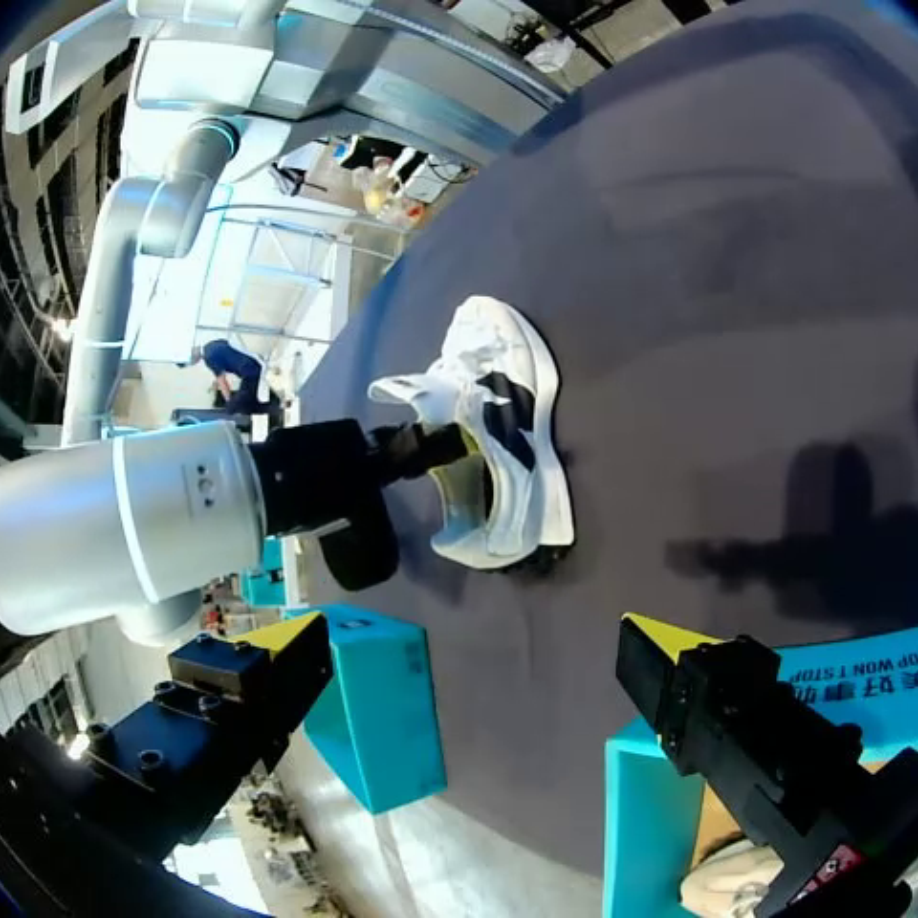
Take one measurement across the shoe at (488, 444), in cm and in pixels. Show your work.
Real span ≈ 21.3 cm
Opposite edges: (445, 339), (533, 551)
Span in pixels = √((533 - 445)² + (551 - 339)²) = 230 px
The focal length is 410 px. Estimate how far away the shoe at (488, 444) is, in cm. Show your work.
Depth = focal length · real span / span in pixels = 410 · 21.3 / 230 = 38.0 cm
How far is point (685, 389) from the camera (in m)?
0.282
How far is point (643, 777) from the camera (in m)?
0.169
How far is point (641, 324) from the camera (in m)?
0.312
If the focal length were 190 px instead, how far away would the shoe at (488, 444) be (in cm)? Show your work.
Depth = focal length · real span / span in pixels = 190 · 21.3 / 230 = 17.6 cm
